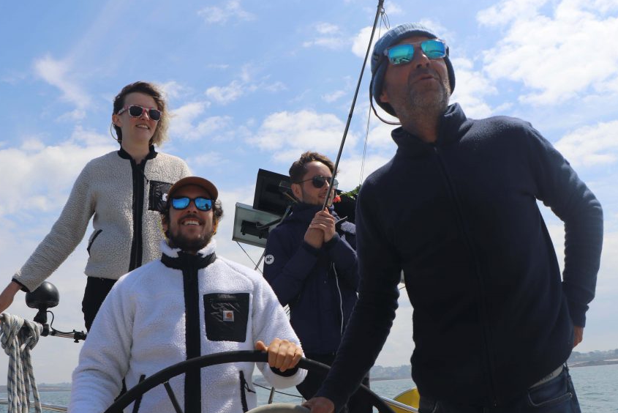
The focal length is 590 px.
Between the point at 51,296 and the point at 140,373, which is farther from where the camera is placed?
the point at 51,296

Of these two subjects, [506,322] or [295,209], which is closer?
[506,322]

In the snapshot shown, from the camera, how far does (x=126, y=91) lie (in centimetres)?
283

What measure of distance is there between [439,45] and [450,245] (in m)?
0.66

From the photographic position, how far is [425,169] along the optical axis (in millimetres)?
1611

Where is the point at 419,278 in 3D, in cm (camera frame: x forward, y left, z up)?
(157, -29, -19)

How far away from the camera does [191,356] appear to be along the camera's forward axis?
6.12 feet

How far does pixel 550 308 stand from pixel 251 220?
598 centimetres

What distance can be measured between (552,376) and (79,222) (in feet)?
6.94

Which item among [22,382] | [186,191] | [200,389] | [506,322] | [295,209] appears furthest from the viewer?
[295,209]

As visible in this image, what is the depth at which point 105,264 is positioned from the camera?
99.3 inches

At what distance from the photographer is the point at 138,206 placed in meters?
2.66

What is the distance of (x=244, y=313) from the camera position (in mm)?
2022

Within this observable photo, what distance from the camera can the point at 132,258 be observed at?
2547 millimetres

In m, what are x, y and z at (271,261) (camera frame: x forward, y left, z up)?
(3.16, 0.20, -0.30)

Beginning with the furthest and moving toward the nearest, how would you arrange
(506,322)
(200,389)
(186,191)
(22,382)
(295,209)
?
(295,209)
(22,382)
(186,191)
(200,389)
(506,322)

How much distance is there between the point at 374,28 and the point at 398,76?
1.49 m

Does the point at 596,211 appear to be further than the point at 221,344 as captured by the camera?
No

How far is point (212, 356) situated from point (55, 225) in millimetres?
1524

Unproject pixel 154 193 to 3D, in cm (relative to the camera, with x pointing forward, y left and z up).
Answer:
(269, 70, 6)

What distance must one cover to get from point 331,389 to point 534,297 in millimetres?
578

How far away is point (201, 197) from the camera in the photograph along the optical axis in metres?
2.15

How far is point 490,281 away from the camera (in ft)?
4.72
